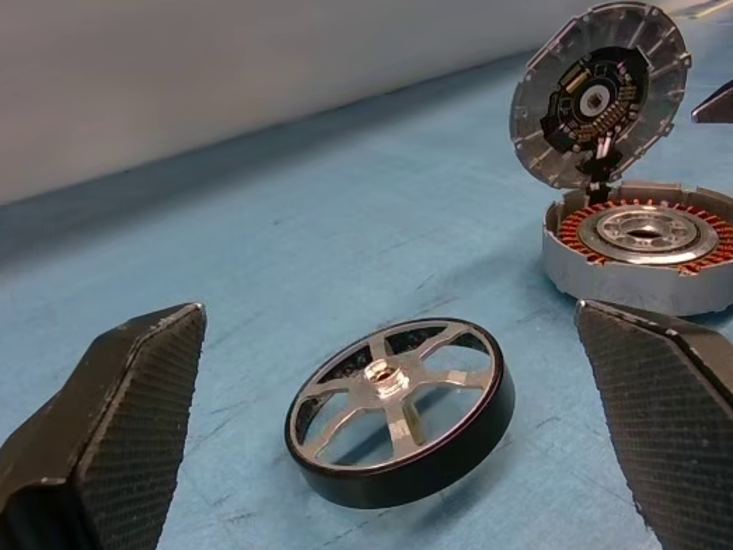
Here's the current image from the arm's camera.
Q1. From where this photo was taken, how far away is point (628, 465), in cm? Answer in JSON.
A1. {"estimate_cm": 9.1}

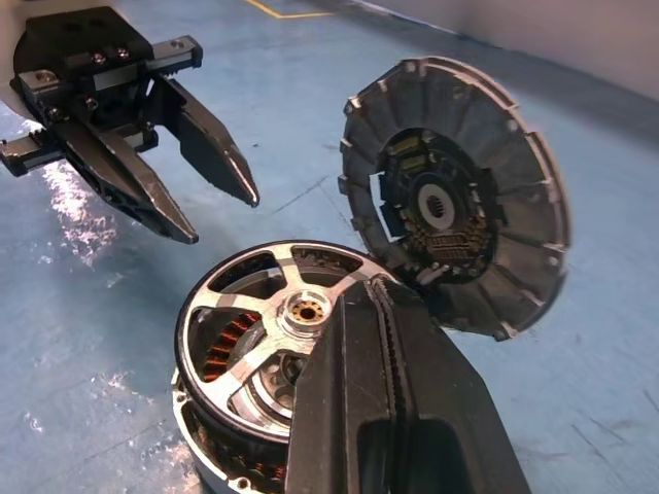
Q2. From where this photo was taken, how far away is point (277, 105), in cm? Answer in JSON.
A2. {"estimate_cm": 38.8}

